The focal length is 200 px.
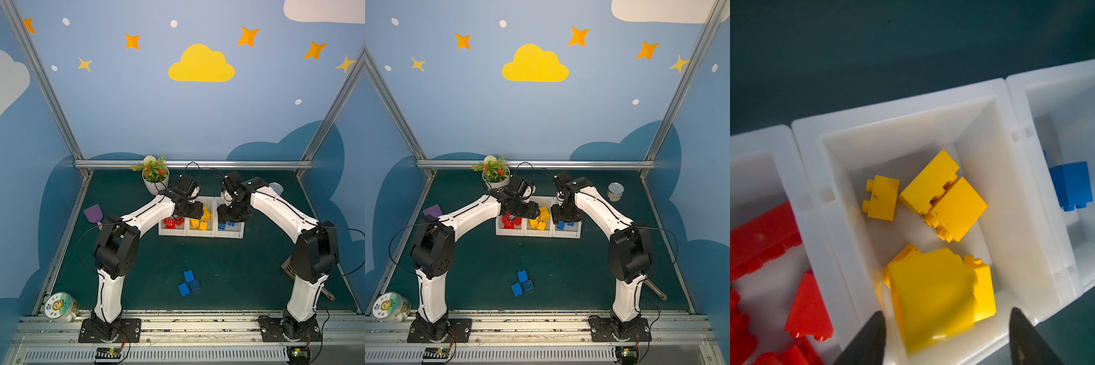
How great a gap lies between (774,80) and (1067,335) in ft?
1.177

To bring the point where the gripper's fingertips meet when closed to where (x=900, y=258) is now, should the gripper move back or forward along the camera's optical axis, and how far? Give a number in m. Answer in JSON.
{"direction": "forward", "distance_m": 0.076}

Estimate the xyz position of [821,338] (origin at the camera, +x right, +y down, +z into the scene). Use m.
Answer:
(-0.064, 0.105, 0.151)

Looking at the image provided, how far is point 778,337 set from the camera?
0.162 metres

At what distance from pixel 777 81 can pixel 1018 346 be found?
22.8cm

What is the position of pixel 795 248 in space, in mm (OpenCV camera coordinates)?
(-88, 48, 172)

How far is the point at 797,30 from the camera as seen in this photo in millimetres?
194

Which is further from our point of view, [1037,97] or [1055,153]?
[1055,153]

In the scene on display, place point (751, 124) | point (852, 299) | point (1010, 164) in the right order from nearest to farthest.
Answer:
point (852, 299)
point (1010, 164)
point (751, 124)

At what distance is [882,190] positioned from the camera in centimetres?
16.7

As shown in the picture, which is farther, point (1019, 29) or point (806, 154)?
point (1019, 29)

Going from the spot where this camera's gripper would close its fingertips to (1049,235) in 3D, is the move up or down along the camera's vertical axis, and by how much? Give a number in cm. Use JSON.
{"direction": "up", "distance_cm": 2.7}

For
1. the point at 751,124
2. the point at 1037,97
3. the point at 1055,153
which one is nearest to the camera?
the point at 1037,97

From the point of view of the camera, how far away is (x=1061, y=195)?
0.174m

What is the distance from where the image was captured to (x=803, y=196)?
10.5 cm

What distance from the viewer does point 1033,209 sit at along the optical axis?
11.6 centimetres

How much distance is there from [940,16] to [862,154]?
0.533 ft

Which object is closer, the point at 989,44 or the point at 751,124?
the point at 751,124

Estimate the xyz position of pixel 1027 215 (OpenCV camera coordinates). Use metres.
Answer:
(0.073, 0.020, 0.118)

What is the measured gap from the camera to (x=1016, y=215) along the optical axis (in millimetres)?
129

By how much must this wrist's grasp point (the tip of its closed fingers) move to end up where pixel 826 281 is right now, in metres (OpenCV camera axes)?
(-0.054, -0.015, 0.012)

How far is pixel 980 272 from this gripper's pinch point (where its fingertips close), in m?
0.074

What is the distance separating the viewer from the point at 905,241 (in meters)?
0.181

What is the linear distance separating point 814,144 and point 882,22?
15.4cm

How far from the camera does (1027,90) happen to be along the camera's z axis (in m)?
0.129

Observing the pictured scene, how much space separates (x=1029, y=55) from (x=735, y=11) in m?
0.264

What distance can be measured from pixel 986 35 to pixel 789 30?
0.591ft
